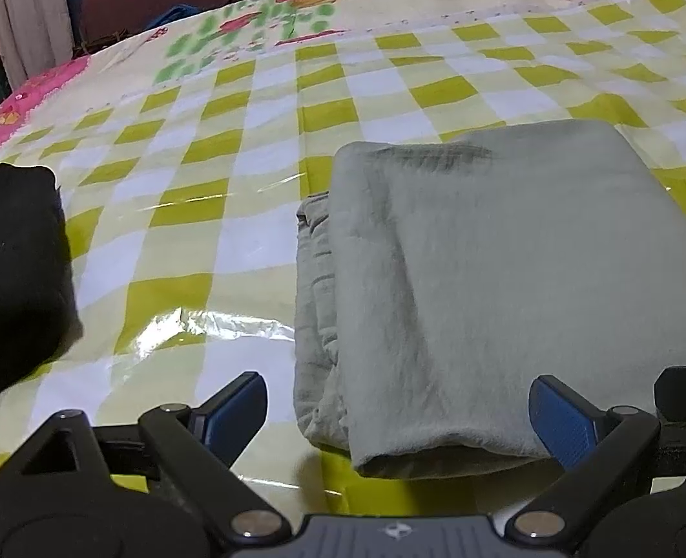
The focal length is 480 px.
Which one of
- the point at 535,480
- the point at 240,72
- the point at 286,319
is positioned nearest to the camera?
the point at 535,480

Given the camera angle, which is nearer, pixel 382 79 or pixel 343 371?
pixel 343 371

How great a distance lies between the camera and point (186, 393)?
0.214 m

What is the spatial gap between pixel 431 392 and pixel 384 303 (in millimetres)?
41

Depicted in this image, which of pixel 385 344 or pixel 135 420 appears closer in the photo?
pixel 385 344

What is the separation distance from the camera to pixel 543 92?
0.372 m

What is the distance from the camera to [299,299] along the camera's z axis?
0.218 metres

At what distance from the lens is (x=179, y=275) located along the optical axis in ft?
0.911

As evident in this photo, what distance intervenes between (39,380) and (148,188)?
18.8 centimetres

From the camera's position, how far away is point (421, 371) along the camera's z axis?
15.1 centimetres

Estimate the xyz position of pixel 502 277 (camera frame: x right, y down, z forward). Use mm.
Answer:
(68, 0, 198)

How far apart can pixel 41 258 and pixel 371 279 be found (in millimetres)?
240

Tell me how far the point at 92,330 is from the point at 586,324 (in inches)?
10.36

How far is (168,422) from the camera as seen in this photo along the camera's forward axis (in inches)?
3.71

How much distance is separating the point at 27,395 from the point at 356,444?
22.0 centimetres

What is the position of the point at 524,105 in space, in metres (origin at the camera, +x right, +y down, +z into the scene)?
(0.147, -0.144, 0.358)

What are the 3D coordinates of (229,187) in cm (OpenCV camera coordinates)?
(-8.5, -6.7, 34.8)

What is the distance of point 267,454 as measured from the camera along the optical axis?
0.179 meters

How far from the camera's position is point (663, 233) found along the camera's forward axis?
0.195 m

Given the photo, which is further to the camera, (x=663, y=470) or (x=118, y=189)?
(x=118, y=189)

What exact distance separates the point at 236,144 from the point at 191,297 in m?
0.198

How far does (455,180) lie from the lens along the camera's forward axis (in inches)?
10.03

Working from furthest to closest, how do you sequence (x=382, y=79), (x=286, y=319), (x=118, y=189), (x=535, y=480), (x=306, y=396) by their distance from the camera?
(x=382, y=79), (x=118, y=189), (x=286, y=319), (x=306, y=396), (x=535, y=480)
